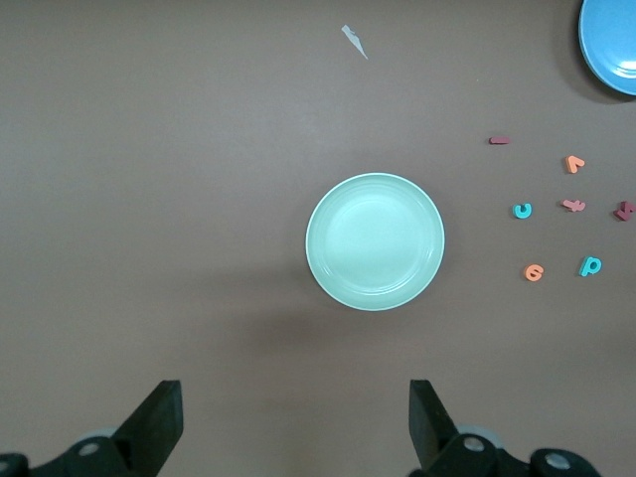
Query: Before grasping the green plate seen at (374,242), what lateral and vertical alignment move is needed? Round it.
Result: Translate 9 cm right and 3 cm up.
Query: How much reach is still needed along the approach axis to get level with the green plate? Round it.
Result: Looks like 41 cm.
